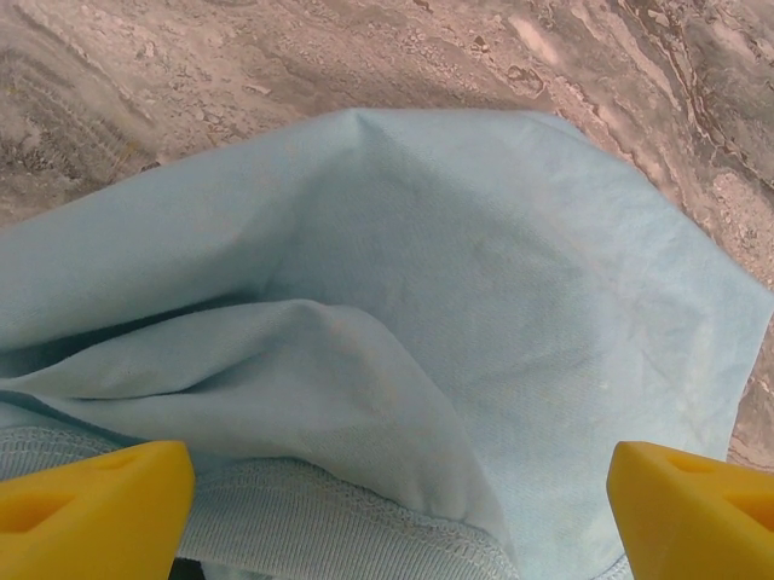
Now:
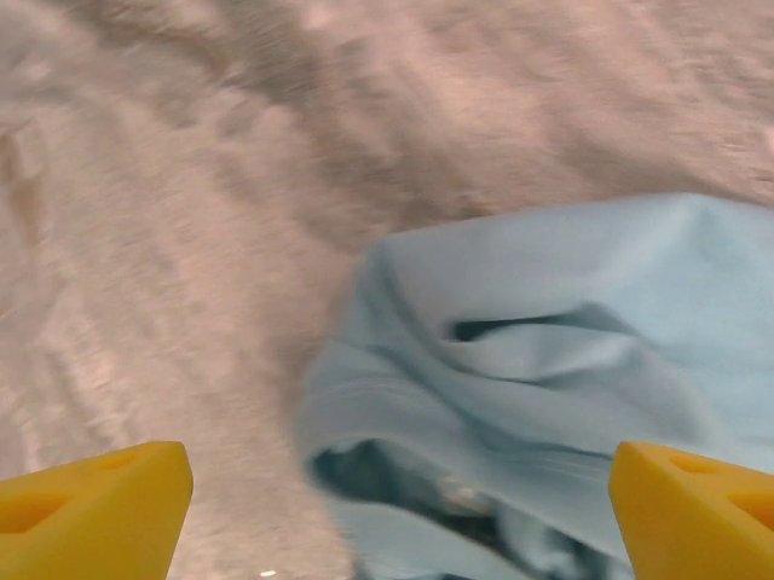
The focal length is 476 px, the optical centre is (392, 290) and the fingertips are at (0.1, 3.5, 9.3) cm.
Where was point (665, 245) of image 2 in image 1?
[336, 177]
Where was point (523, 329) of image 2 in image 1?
[165, 326]
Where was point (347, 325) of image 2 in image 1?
out of view
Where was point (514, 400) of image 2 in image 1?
[159, 419]
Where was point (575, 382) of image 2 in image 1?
[240, 374]
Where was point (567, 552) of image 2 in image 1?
out of view
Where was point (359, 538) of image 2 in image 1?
out of view
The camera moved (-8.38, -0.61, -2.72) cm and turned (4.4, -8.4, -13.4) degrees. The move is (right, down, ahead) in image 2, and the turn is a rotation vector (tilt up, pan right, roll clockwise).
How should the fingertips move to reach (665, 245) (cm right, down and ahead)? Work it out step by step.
In image 1: (336, 177)
Lens distortion: small
Corrected for the turn = (336, 177) rotated by (-4.4, 8.4, 13.4) degrees = (429, 213)
Parallax in x = 429 - 665 = -236 px
Pixels from centre = 429 - 392 = 37 px
Depth = (focal length · move right - pixels from centre · move ahead) / parallax = (476 · (-8.38) - 37 · (-2.72)) / (-236) = (-3988.88 - (-100.64)) / (-236) = -3888.24 / (-236) = 16.5 cm
Right of the camera = (x - centre x) · depth / focal length = (665 - 392) · 16.5 / 476 = 9.5 cm
Down from the camera = (y - centre y) · depth / focal length = (245 - 290) · 16.5 / 476 = -1.6 cm
From the fingertips = (right, down, depth) - fingertips = (9.5, -1.6, 16.5) - (0.1, 3.5, 9.3) = (9.4, -5.1, 7.2) cm
Would the fingertips close on that exact spot? no
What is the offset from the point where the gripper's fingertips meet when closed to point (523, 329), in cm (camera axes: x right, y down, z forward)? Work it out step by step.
In image 1: (165, 326)
Lens distortion: small
Corrected for the turn = (165, 326) rotated by (-4.4, 8.4, 13.4) degrees = (238, 317)
Parallax in x = 238 - 523 = -285 px
Pixels from centre = 238 - 392 = -154 px
Depth = (focal length · move right - pixels from centre · move ahead) / parallax = (476 · (-8.38) - (-154) · (-2.72)) / (-285) = (-3988.88 - 418.88) / (-285) = -4407.76 / (-285) = 15.5 cm
Right of the camera = (x - centre x) · depth / focal length = (523 - 392) · 15.5 / 476 = 4.3 cm
Down from the camera = (y - centre y) · depth / focal length = (329 - 290) · 15.5 / 476 = 1.3 cm
From the fingertips = (right, down, depth) - fingertips = (4.3, 1.3, 15.5) - (0.1, 3.5, 9.3) = (4.2, -2.2, 6.2) cm
Would the fingertips close on that exact spot? no
